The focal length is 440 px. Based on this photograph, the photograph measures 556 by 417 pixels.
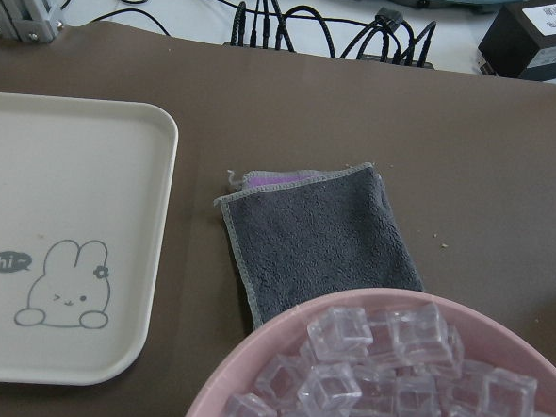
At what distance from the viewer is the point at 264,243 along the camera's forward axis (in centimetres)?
31.5

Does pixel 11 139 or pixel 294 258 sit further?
pixel 11 139

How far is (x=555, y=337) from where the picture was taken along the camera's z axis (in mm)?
312

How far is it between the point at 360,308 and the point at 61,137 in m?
0.279

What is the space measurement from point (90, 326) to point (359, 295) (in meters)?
0.182

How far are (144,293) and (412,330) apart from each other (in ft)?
0.575

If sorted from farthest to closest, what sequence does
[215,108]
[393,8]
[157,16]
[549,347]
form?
[393,8], [157,16], [215,108], [549,347]

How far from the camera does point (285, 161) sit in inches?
14.29

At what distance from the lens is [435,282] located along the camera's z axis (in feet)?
1.062

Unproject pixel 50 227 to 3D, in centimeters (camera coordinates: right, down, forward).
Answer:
(-16.6, 1.4, 31.6)

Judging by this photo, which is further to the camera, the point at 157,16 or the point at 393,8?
the point at 393,8

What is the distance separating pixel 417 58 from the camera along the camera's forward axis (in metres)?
0.540

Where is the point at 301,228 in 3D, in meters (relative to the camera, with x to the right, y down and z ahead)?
(0.017, 0.015, 0.324)

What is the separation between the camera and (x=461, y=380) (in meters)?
0.218

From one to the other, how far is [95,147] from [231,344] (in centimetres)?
19.2

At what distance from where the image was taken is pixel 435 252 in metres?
0.336

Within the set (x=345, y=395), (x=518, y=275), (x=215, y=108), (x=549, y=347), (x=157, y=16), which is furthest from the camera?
(x=157, y=16)

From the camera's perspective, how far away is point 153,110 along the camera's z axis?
362 mm

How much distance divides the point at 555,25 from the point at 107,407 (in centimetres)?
62.4

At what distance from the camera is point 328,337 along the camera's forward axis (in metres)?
0.213

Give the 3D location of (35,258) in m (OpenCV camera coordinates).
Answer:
(-0.171, 0.035, 0.305)

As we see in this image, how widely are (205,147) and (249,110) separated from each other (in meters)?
0.055
